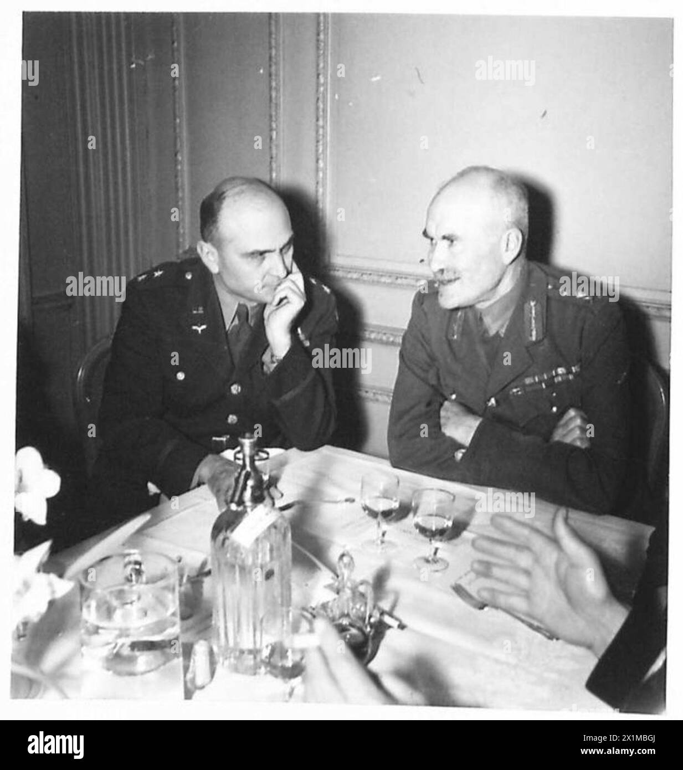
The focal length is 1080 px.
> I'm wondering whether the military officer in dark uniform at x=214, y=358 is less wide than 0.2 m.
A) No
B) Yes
A)
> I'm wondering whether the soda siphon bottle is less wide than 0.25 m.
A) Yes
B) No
A)
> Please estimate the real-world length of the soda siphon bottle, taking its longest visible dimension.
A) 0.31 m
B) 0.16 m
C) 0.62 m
A)
